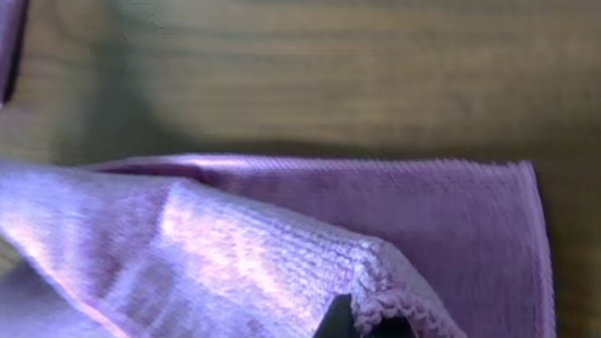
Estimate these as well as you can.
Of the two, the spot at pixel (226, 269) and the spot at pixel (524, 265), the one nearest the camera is the spot at pixel (524, 265).
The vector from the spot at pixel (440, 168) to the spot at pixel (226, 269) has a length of 83 millimeters.
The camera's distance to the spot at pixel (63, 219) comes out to 222 millimeters.
